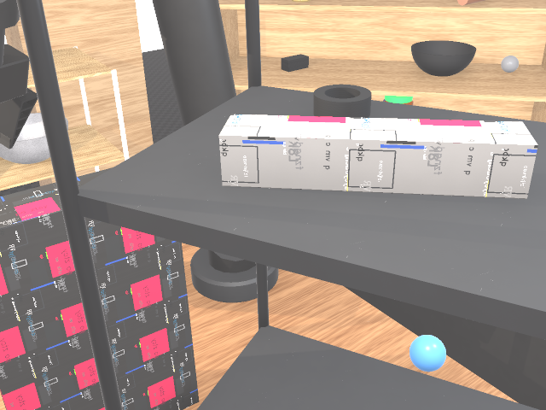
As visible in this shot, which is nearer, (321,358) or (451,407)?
(451,407)

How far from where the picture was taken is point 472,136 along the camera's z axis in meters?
0.380

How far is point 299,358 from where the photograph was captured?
0.711 metres

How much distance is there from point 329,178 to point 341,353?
0.380 m

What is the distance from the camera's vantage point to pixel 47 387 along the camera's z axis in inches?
21.75

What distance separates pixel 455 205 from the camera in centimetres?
38.0

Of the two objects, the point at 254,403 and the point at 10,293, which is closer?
the point at 10,293

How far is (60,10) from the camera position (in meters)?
1.599

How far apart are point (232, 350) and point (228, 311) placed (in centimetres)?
7.9

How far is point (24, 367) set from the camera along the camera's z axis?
53.0 cm

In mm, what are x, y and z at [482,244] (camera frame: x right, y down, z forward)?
(119, 23, 338)

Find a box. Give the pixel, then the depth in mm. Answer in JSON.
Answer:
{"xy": [378, 155], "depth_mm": 384}

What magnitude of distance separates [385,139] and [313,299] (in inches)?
19.40

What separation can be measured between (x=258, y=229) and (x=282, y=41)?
4.652ft

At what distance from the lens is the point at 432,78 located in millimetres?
1503

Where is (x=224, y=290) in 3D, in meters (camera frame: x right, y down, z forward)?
(-0.067, 0.119, 0.822)

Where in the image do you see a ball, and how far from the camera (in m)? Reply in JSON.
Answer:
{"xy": [427, 353], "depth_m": 0.688}

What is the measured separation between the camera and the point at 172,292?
0.592m

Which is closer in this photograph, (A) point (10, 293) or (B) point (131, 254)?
(A) point (10, 293)
